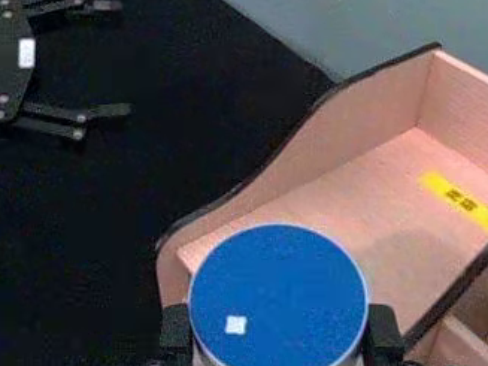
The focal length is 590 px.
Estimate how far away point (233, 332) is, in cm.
14.6
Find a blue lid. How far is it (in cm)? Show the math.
Position in the image: (276, 296)
Endpoints: (188, 303), (366, 303)
Apparent span = 366 − 188 = 178 px
True span ≈ 4.5 cm
Depth = focal length × true span ÷ apparent span = 590 × 4.5 ÷ 178 = 14.9 cm
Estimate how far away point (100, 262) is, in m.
0.388
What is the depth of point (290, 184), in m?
0.315
